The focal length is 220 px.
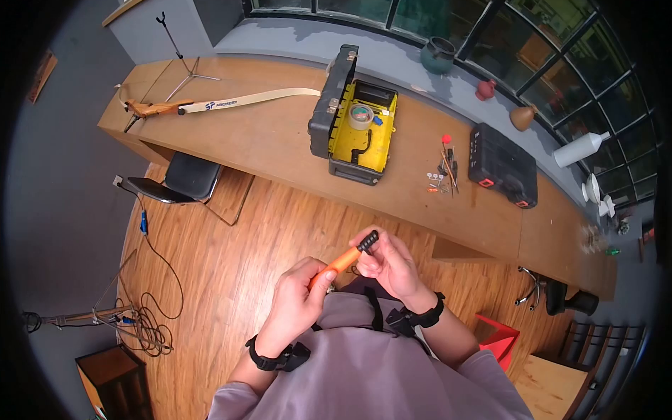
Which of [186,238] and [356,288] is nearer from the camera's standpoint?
[356,288]

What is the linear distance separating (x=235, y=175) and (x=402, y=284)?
1526mm

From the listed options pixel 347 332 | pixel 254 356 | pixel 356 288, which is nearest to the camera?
pixel 254 356

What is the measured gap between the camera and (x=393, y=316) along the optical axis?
0.341 m

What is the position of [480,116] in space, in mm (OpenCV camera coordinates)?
(622, -408, 732)

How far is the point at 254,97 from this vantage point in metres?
0.736

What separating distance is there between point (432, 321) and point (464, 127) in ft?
2.847

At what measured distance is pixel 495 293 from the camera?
5.219ft

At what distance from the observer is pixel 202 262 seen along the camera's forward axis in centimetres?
136.8

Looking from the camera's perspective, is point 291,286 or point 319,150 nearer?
point 291,286

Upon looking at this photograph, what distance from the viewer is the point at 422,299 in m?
0.310

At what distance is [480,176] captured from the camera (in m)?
0.724

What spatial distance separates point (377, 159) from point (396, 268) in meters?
0.549

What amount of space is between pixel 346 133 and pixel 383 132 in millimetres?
148

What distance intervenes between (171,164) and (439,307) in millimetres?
1496

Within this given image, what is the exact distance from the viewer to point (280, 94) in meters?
0.765

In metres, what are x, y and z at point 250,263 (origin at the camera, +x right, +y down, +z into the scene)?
(-0.605, 0.378, 1.432)

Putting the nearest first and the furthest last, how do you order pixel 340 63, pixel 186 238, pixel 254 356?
pixel 254 356, pixel 340 63, pixel 186 238

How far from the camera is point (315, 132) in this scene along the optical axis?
0.491 m

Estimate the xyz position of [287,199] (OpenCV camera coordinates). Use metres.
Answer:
(-0.342, -0.074, 1.524)

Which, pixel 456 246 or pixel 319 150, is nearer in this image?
pixel 319 150

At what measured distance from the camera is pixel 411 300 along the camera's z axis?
1.030 ft

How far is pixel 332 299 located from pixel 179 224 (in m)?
1.514
